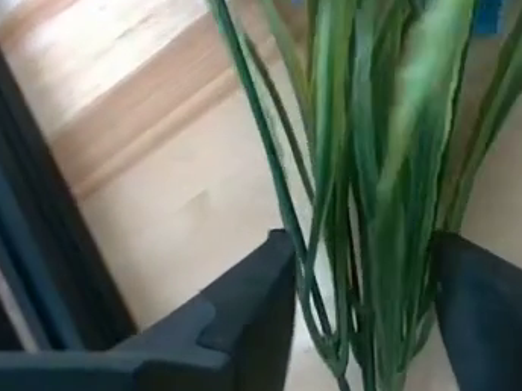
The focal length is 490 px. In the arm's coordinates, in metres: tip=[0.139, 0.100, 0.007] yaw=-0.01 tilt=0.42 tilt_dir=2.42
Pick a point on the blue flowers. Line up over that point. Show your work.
Blue flowers: at (361, 161)
Spot straight below the gripper: (365, 250)
Gap right in the picture ≈ 0.001 m
Gap up in the picture ≈ 0.021 m
Picture right, in the arm's axes = (cos(yaw), sin(yaw)) = (cos(-0.01), sin(-0.01)) = (1.000, -0.010)
Picture up, in the arm's axes = (-sin(yaw), cos(yaw)) = (0.010, 1.000)
Move = gap right * picture right + gap up * picture up = 0.001 * (1.000, -0.010) + 0.021 * (0.010, 1.000) = (0.001, 0.021) m
Goal = tip + move = (0.139, 0.100) + (0.001, 0.021) = (0.140, 0.121) m
Length of the move = sqrt(0.001^2 + 0.021^2) = 0.021 m
Already lined up (within 0.02 m)? 0.021 >= 0.02, so no
